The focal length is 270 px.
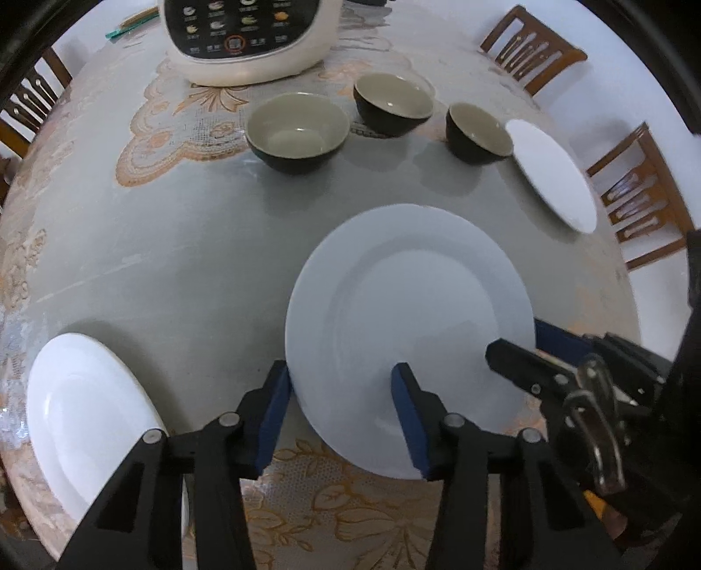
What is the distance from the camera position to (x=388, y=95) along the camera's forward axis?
0.536 feet

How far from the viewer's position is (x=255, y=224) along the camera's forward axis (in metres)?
0.14

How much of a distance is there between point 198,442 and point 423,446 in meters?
0.07

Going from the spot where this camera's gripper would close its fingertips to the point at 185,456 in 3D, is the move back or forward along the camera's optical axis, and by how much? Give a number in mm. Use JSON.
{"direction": "back", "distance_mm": 68}

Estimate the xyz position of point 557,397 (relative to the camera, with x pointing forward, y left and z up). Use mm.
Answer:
(78, -90, -41)

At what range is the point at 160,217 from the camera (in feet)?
0.44

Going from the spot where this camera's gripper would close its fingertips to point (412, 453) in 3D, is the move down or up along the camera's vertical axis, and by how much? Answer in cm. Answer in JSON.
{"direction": "down", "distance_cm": 1.8}

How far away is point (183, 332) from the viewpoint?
123 millimetres

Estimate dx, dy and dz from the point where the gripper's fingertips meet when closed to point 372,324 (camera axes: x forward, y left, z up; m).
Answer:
(0.002, -0.017, 0.022)

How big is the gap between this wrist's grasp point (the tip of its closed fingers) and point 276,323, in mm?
38

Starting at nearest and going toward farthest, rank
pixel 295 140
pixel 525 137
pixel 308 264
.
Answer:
pixel 308 264 < pixel 295 140 < pixel 525 137

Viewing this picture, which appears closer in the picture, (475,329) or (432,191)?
(475,329)

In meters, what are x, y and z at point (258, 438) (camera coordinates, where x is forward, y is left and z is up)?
(0.071, 0.025, -0.043)

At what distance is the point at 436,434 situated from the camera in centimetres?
7.2

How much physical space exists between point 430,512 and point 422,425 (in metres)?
0.10

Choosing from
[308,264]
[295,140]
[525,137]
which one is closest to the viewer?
[308,264]

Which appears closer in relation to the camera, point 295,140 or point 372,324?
point 372,324

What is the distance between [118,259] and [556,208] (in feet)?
1.13

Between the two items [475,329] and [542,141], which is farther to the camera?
[542,141]

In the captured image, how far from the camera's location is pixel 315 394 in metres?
0.11

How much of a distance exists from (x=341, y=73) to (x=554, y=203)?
0.24m

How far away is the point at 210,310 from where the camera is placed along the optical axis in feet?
0.42

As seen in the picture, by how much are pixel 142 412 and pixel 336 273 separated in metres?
0.12

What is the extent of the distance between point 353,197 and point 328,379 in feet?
0.35

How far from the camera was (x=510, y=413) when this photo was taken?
124mm

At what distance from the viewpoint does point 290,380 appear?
115mm

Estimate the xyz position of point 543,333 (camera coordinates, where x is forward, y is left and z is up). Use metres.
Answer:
(0.131, -0.128, -0.022)
